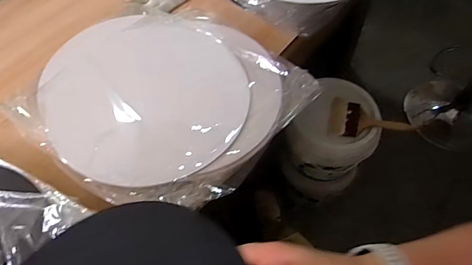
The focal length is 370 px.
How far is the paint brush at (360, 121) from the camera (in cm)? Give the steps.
Opposite edges: (332, 104), (417, 129)
Actual size across the line of sight ≈ 23.6 cm
Apparent size = √((417 − 332)² + (129 − 104)²) = 89 px
Distance from the camera = focal length × actual size / apparent size = 370 × 23.6 / 89 = 98.1 cm
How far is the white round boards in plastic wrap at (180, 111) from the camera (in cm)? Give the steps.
Opposite edges: (239, 30), (99, 198)
Actual size across the line of sight ≈ 34.6 cm
Apparent size = √((239 − 99)² + (198 − 30)²) = 219 px
Distance from the camera = focal length × actual size / apparent size = 370 × 34.6 / 219 = 58.5 cm
